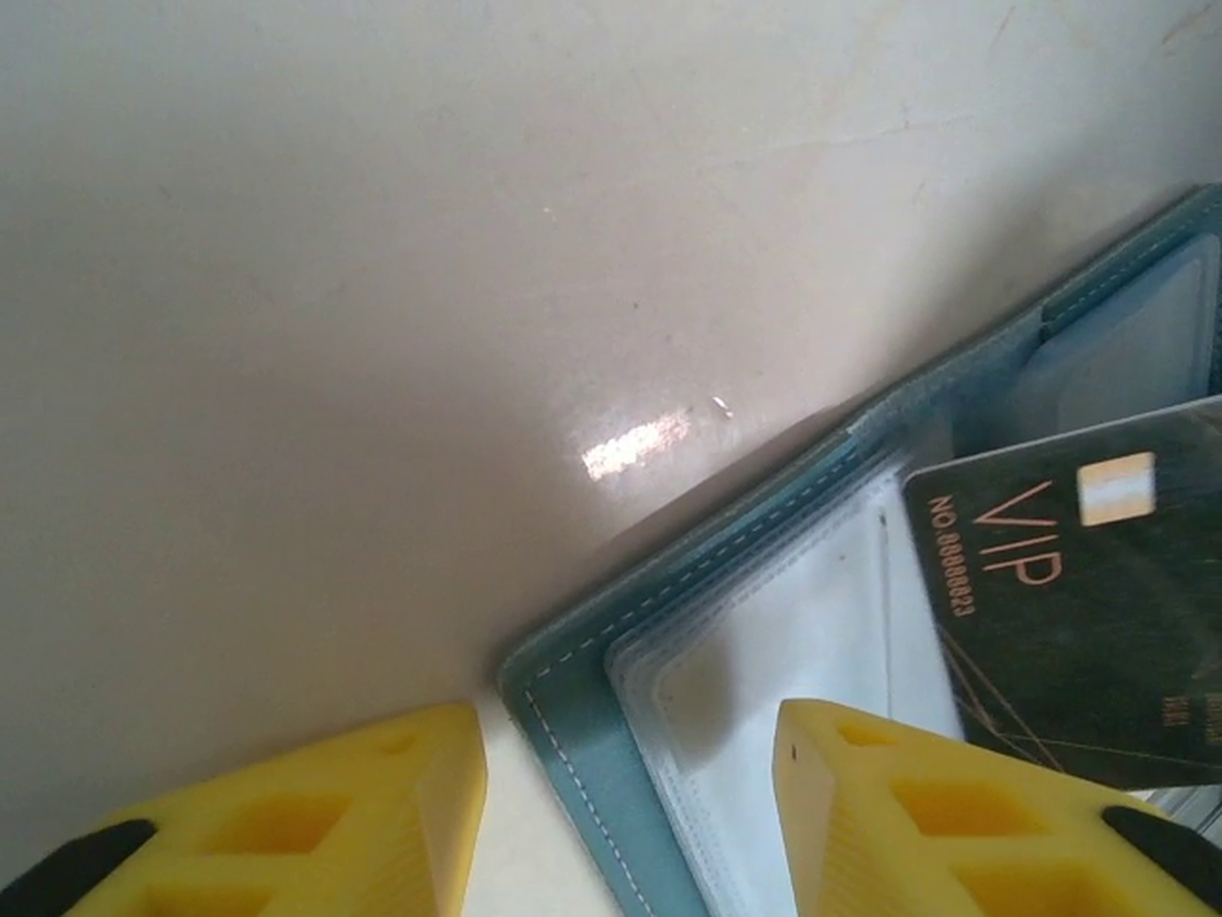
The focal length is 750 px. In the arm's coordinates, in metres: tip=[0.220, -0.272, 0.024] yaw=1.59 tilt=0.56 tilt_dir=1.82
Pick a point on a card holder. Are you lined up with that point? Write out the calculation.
Card holder: at (558, 688)
Going straight down, the gripper lands at: (618, 730)
Gap right in the picture ≈ -0.006 m
Gap up in the picture ≈ 0.006 m
Picture right, in the arm's axes = (cos(yaw), sin(yaw)) = (cos(1.59), sin(1.59)) = (-0.019, 1.000)
Picture up, in the arm's axes = (-sin(yaw), cos(yaw)) = (-1.000, -0.019)
Move = gap right · picture right + gap up · picture up = -0.006 · (-0.019, 1.000) + 0.006 · (-1.000, -0.019) = (-0.006, -0.006) m
Target = tip + move = (0.220, -0.272) + (-0.006, -0.006) = (0.214, -0.278) m
Distance to move = √((-0.006)² + (-0.006)²) = 0.008 m
Lined up (within 0.02 m)? 0.008 < 0.02, so yes
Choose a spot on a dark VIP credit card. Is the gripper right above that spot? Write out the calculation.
Dark VIP credit card: at (1072, 549)
Going straight down, the gripper lands at: (618, 730)
Gap right in the picture ≈ 0.063 m
Gap up in the picture ≈ 0.016 m
Picture right, in the arm's axes = (cos(yaw), sin(yaw)) = (cos(1.59), sin(1.59)) = (-0.019, 1.000)
Picture up, in the arm's axes = (-sin(yaw), cos(yaw)) = (-1.000, -0.019)
Move = gap right · picture right + gap up · picture up = 0.063 · (-0.019, 1.000) + 0.016 · (-1.000, -0.019) = (-0.017, 0.063) m
Target = tip + move = (0.220, -0.272) + (-0.017, 0.063) = (0.203, -0.209) m
Distance to move = √((-0.017)² + 0.063²) = 0.065 m
Lined up (within 0.02 m)? 0.065 ≥ 0.02, so no
